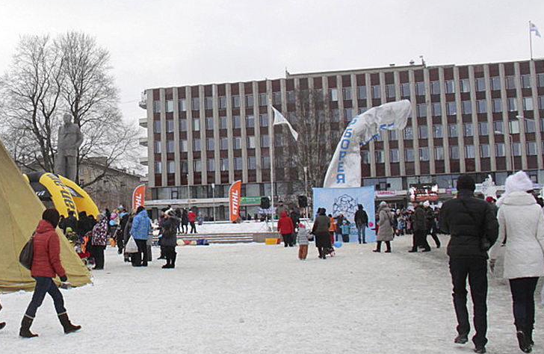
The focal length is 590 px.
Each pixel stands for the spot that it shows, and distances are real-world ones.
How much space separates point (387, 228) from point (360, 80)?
180 feet

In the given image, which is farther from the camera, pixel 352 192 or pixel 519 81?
pixel 519 81

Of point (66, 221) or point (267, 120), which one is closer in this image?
point (66, 221)

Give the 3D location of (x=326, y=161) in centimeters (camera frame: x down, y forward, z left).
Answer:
(-157, 6029, -562)

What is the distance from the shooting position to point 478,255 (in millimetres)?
5885

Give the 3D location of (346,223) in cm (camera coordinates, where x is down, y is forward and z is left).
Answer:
(209, 2631, -332)

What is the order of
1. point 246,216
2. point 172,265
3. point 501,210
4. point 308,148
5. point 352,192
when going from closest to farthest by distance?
point 501,210, point 172,265, point 352,192, point 308,148, point 246,216

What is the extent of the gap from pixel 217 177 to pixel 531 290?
69487mm

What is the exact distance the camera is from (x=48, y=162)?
3530cm

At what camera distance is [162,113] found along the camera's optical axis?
75570 mm

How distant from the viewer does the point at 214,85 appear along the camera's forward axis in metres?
75.3

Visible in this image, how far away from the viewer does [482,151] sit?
71.1 m

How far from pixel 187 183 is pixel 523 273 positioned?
7051 centimetres

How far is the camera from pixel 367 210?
2610 cm

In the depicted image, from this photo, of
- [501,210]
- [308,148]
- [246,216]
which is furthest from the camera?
[246,216]

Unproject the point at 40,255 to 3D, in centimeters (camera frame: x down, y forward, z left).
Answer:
(97, 719, 289)

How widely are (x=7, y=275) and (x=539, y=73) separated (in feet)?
233

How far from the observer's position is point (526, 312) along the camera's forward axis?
5797 mm

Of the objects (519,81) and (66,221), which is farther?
(519,81)

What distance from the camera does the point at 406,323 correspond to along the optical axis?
295 inches

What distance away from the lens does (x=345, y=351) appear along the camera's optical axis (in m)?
6.04

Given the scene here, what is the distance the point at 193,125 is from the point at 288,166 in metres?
17.2

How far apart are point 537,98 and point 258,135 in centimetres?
3324
